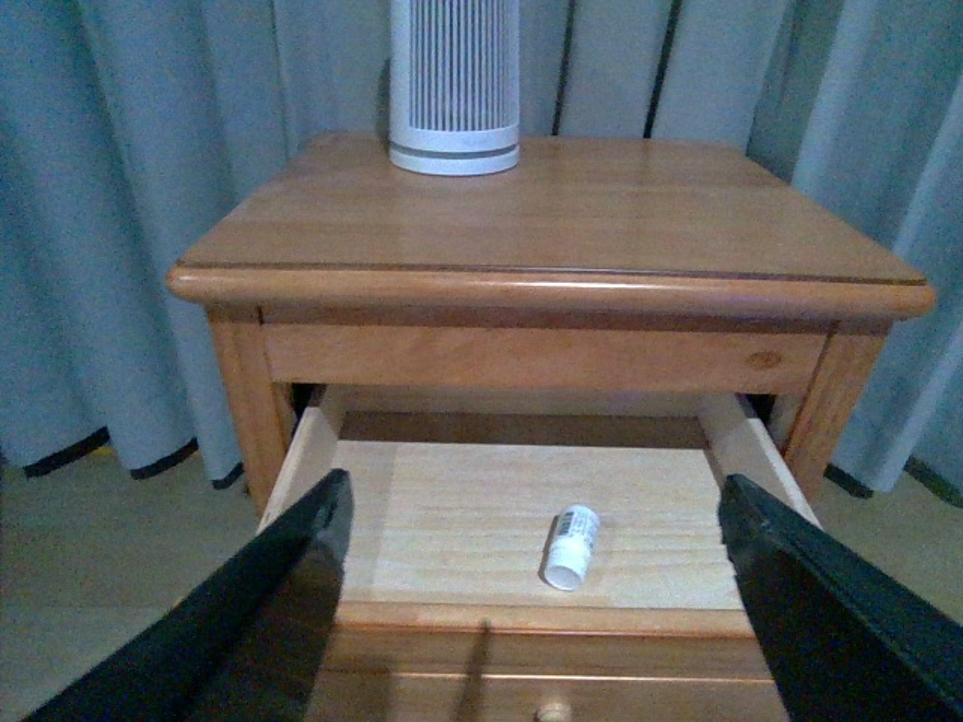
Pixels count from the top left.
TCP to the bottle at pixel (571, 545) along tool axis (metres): 0.22
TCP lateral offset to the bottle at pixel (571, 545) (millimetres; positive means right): +54
